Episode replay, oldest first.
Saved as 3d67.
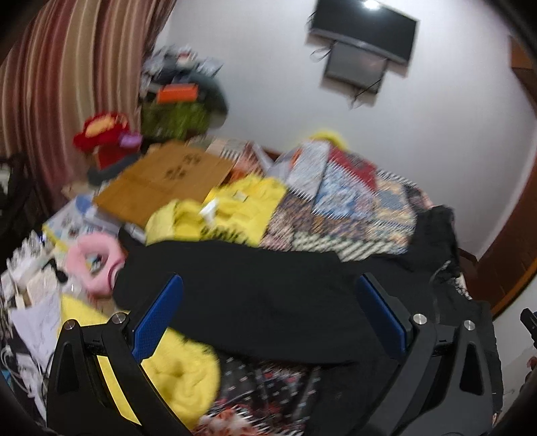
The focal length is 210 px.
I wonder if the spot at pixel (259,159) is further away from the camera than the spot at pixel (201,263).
Yes
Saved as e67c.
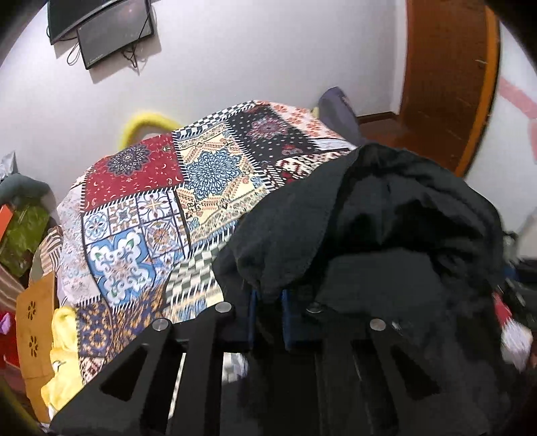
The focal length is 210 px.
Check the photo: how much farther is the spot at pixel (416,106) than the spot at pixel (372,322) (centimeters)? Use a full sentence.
The spot at pixel (416,106) is more remote from the camera than the spot at pixel (372,322) by 120 centimeters.
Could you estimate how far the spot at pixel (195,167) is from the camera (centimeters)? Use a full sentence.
The distance from the camera to the spot at pixel (195,167) is 43 centimeters.
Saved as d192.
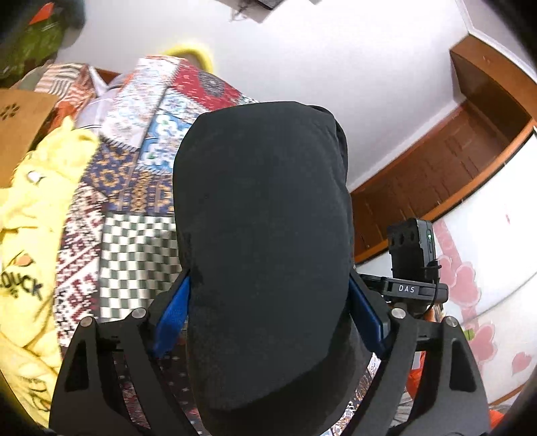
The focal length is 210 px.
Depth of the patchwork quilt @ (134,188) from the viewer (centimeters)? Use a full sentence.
Judging by eye, the patchwork quilt @ (134,188) is 32 centimeters from the camera.
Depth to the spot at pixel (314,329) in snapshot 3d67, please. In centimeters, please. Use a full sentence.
Seen from the camera, the spot at pixel (314,329) in snapshot 3d67 lies at a depth of 24 centimeters.
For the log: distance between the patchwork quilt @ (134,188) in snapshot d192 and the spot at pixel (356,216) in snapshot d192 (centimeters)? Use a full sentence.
The actual distance between the patchwork quilt @ (134,188) in snapshot d192 and the spot at pixel (356,216) in snapshot d192 is close to 223 centimeters.
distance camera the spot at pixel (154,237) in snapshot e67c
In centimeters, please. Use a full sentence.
The distance between the camera and the spot at pixel (154,237) in snapshot e67c comes out to 33 centimeters.
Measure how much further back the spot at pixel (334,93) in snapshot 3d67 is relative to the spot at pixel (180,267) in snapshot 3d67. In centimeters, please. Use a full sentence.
The depth gap between the spot at pixel (180,267) in snapshot 3d67 and the farther spot at pixel (334,93) in snapshot 3d67 is 94 centimeters.
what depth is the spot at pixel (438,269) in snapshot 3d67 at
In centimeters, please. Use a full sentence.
Relative to the camera, the spot at pixel (438,269) in snapshot 3d67 sits at a depth of 37 centimeters.
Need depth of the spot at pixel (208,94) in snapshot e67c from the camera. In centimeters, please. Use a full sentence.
The distance between the camera and the spot at pixel (208,94) in snapshot e67c comes out to 99 centimeters.
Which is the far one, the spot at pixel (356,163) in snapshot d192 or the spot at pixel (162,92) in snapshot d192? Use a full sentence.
Of the spot at pixel (356,163) in snapshot d192 and the spot at pixel (162,92) in snapshot d192, the one with the larger depth is the spot at pixel (356,163) in snapshot d192.
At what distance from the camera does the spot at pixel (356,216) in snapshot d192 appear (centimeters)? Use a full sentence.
The distance from the camera to the spot at pixel (356,216) in snapshot d192 is 216 centimeters.
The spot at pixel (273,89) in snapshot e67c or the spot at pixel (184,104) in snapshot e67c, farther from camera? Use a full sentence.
Depth comparison of the spot at pixel (273,89) in snapshot e67c and the spot at pixel (184,104) in snapshot e67c: the farther is the spot at pixel (273,89) in snapshot e67c.
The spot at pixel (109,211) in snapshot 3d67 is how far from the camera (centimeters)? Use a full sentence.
The image puts the spot at pixel (109,211) in snapshot 3d67 at a depth of 44 centimeters.
